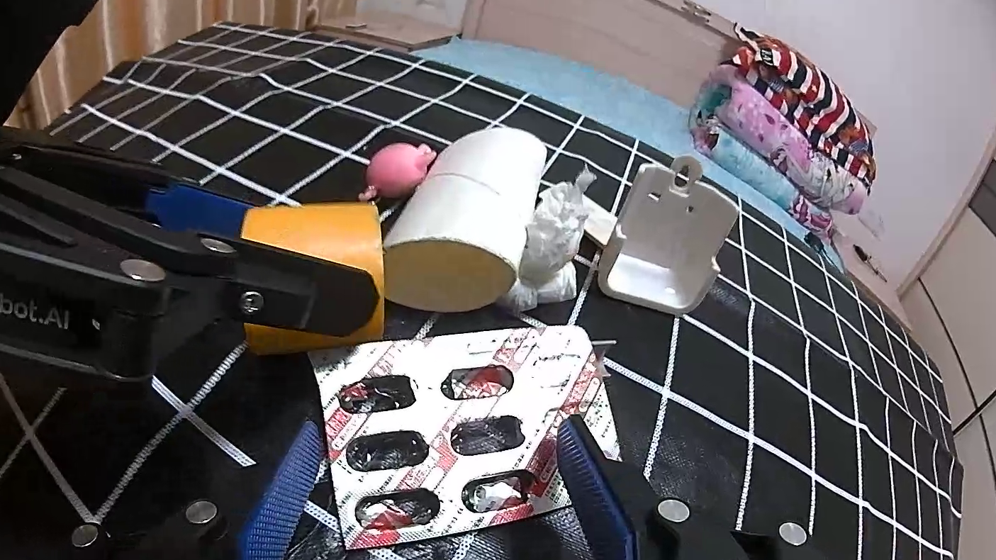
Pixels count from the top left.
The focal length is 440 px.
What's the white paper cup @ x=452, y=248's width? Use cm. approximately 4.5 cm
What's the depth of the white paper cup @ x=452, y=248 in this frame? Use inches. approximately 5.6 in
